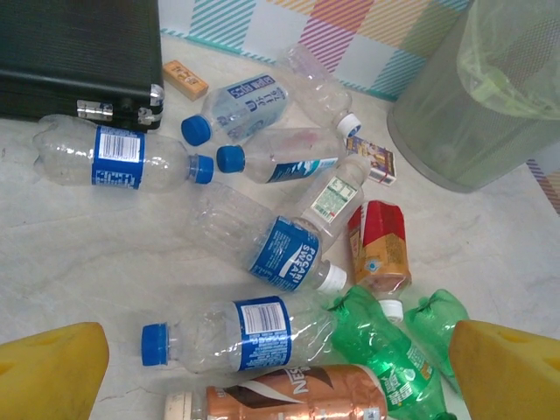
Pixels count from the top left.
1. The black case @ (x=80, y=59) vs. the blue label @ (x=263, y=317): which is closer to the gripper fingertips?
The blue label.
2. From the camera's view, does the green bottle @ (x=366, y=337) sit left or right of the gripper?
Right.
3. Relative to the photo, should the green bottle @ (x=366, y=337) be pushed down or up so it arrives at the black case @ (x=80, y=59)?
Up.
